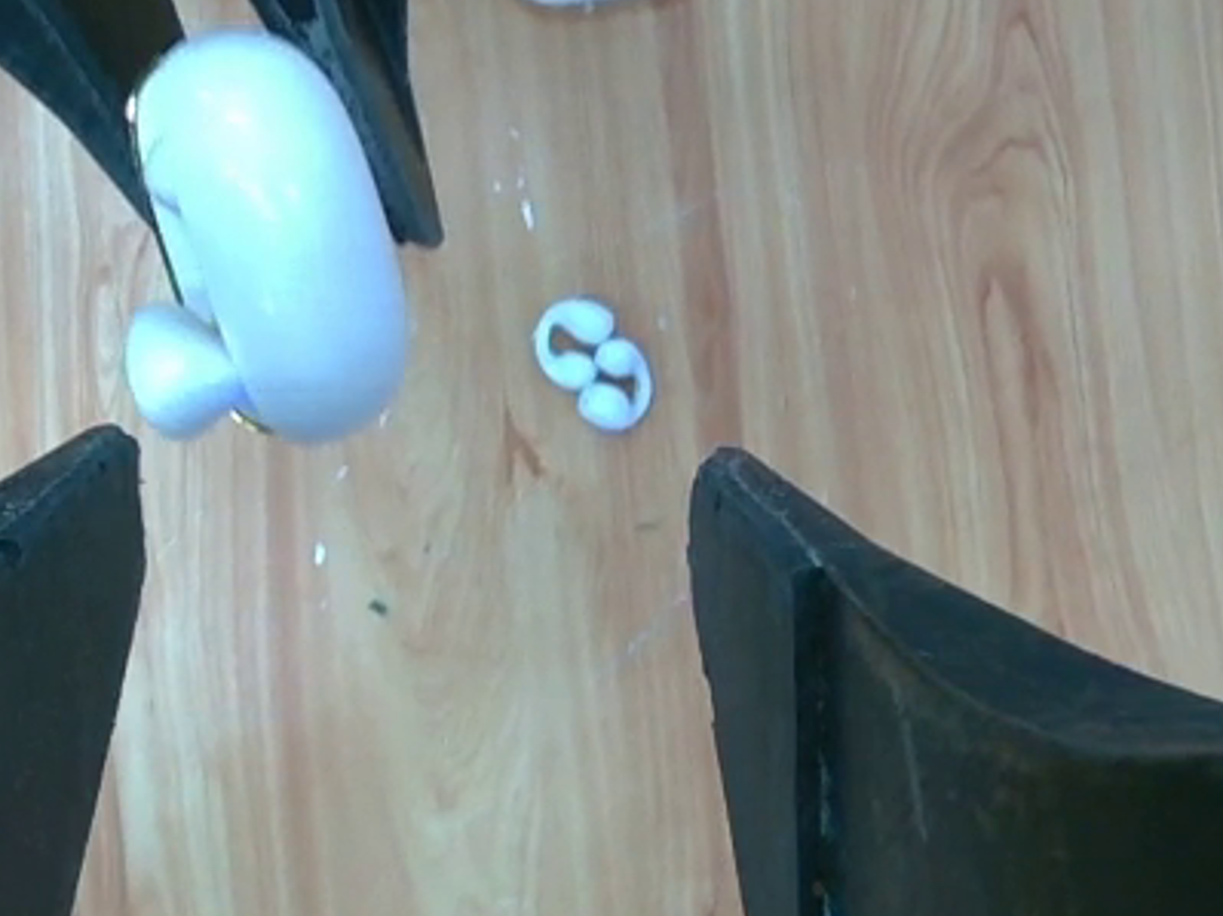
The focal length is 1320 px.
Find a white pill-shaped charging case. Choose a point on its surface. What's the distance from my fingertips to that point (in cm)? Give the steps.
Where the fingertips would meet: pixel (412, 471), depth: about 14.9 cm
White pill-shaped charging case: pixel (274, 347), depth: about 15.5 cm
Ahead = object depth - fingertip depth = 15.5 - 14.9 = 0.6 cm
Right of the fingertips: about -1.7 cm
Down from the fingertips: about -1.4 cm
Total distance = sqrt(ahead^2 + right^2 + down^2) = sqrt(0.6^2 + (-1.7)^2 + (-1.4)^2) = 2.3 cm
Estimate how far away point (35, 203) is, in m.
0.428
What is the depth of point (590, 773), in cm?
41.0
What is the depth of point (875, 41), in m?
0.425
